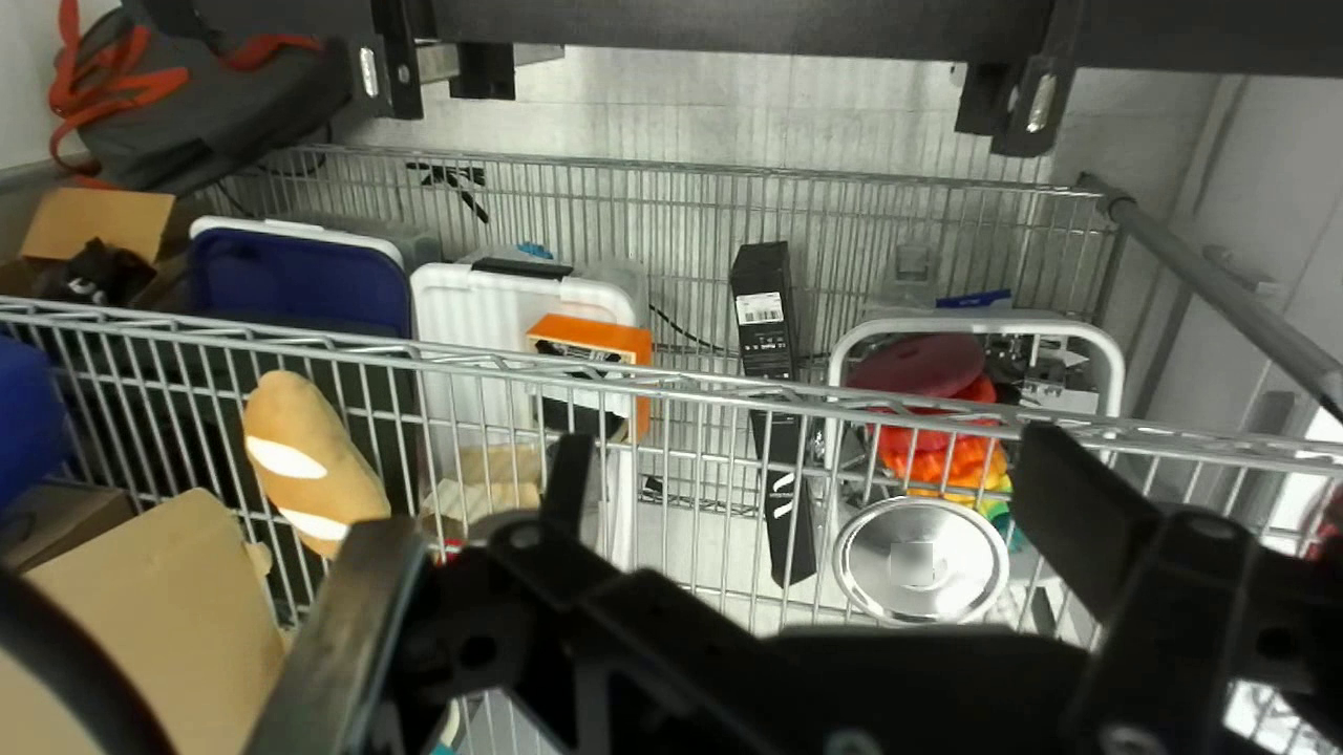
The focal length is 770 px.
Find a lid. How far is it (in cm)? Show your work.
Position in the image: (920, 552)
Endpoints: (834, 559), (1007, 559)
Size in pixels = 1007 − 834 = 173 px
Physical size ≈ 9.9 cm
Depth = focal length × physical size ÷ size in pixels = 770 × 9.9 ÷ 173 = 44.1 cm
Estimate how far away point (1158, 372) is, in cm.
90.9
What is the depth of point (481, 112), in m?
1.109
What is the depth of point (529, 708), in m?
0.111
